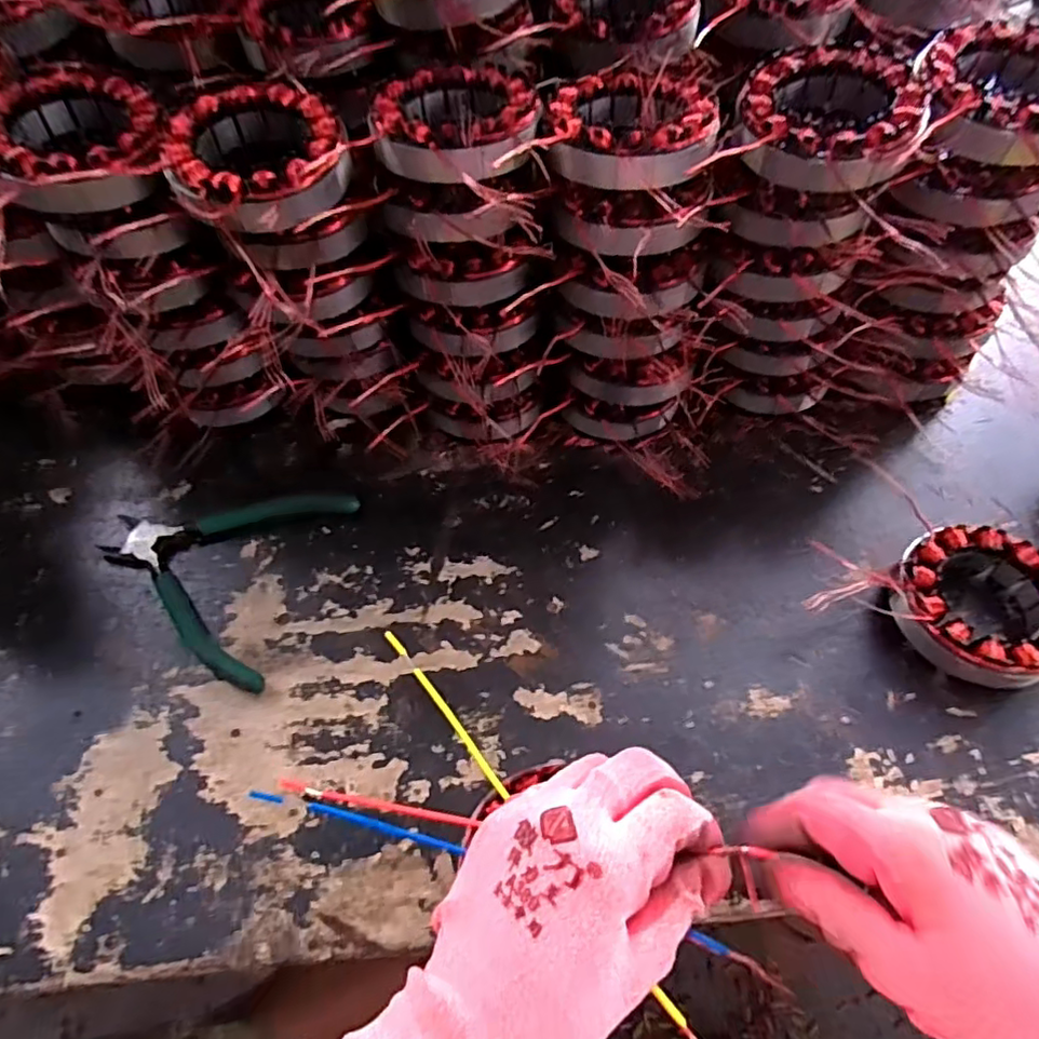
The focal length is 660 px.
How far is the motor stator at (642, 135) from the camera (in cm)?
33.3
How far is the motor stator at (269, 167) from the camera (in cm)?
32.5
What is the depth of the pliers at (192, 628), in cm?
39.9
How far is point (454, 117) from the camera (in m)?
0.322
